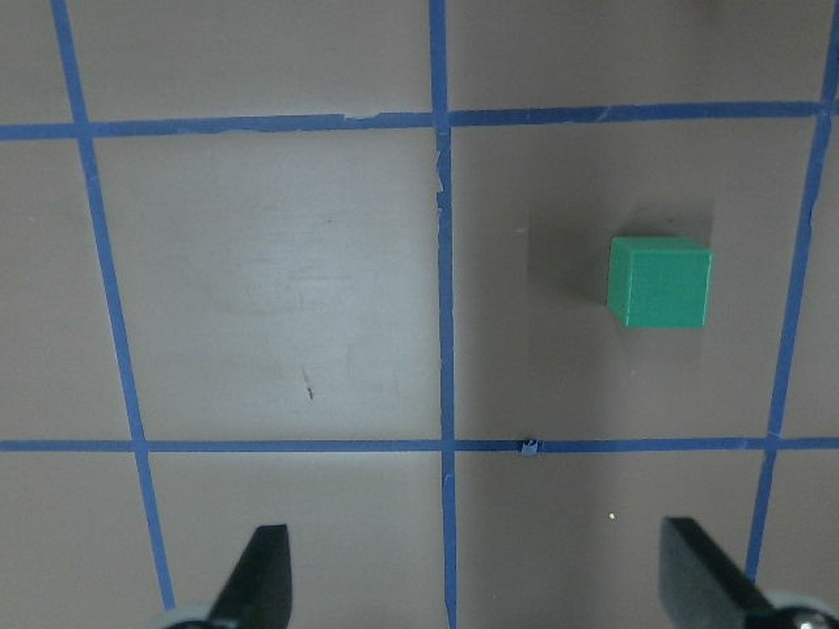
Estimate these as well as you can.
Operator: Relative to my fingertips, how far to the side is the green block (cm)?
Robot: right 13 cm
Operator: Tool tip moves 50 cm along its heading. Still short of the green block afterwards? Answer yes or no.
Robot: no
